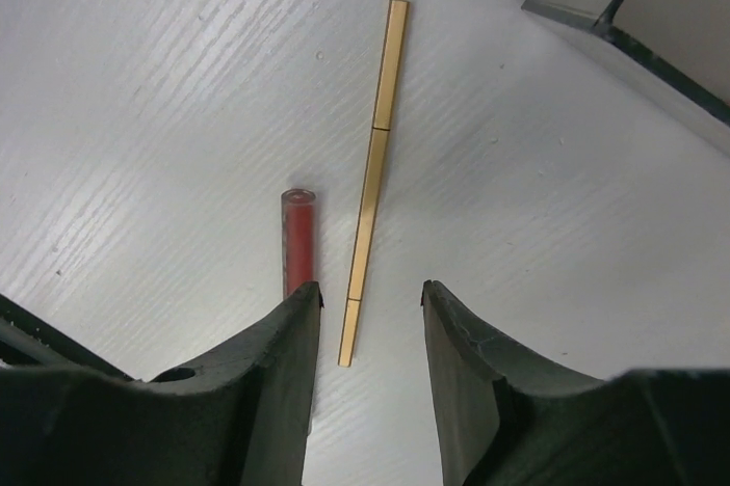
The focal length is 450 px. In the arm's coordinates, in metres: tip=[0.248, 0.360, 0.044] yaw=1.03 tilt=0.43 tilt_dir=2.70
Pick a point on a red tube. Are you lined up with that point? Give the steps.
Red tube: at (298, 199)
Going straight down, the gripper lands at: (375, 241)
Error right in the image ≈ -0.029 m
Error up in the image ≈ 0.019 m
Image right, in the arm's axes = (cos(yaw), sin(yaw)) = (cos(1.03), sin(1.03)) = (0.515, 0.857)
Image up, in the arm's axes = (-sin(yaw), cos(yaw)) = (-0.857, 0.515)
Move = error right × image right + error up × image up = -0.029 × (0.515, 0.857) + 0.019 × (-0.857, 0.515) = (-0.031, -0.015) m
Goal = tip + move = (0.248, 0.360) + (-0.031, -0.015) = (0.217, 0.345) m
Length of the move = √((-0.031)² + (-0.015)²) = 0.034 m
Lined up (within 0.02 m)? 0.034 ≥ 0.02, so no
